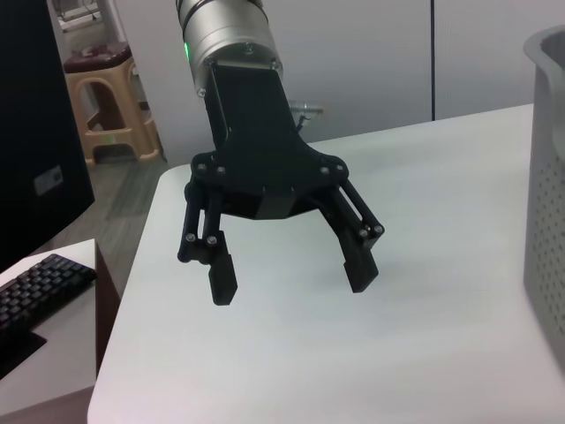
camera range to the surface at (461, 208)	21 in.
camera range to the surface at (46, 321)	33 in.
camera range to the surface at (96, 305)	34 in.
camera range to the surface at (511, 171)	23 in.
